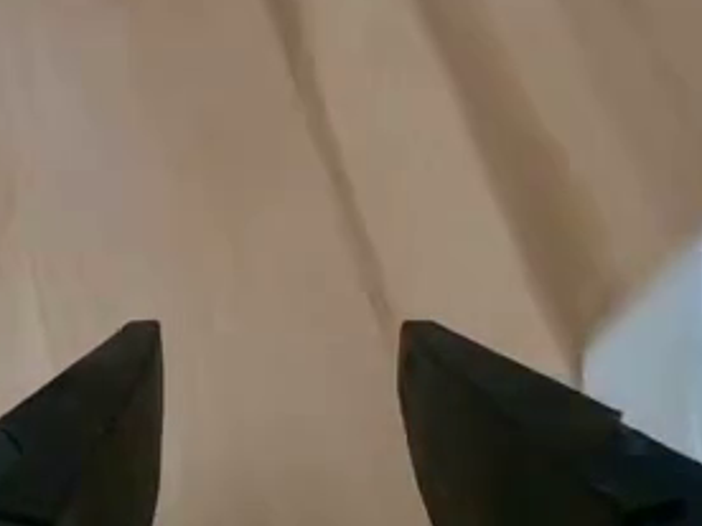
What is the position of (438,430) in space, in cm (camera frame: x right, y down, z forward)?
(0.9, 1.9, 9.5)

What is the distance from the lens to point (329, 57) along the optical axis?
271 mm

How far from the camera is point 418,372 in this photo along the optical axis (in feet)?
0.334

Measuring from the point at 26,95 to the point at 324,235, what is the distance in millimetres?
105

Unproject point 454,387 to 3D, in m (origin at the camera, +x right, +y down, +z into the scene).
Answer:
(0.010, 0.013, 0.090)

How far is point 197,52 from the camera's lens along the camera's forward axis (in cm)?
26.4

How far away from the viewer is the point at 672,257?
0.269 meters

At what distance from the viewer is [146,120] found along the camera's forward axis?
0.254 m

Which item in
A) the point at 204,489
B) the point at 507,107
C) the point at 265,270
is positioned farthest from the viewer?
the point at 507,107

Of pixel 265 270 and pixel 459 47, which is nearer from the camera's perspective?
pixel 265 270

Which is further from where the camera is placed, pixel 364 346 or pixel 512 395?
pixel 364 346

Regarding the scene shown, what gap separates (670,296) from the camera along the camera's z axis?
0.242 meters

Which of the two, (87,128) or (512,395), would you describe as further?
(87,128)

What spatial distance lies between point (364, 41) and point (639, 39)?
0.092 meters

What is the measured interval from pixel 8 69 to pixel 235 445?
14.0 cm

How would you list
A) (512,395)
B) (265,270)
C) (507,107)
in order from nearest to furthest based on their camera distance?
1. (512,395)
2. (265,270)
3. (507,107)

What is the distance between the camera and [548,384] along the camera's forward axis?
90 mm

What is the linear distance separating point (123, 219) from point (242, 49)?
0.070m

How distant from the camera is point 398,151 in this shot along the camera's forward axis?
26.5 cm

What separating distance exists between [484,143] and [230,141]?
0.080m

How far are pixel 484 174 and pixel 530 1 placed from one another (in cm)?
6.7

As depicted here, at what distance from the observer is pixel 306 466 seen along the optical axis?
0.233 meters

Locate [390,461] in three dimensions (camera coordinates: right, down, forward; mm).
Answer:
(10, 55, 237)
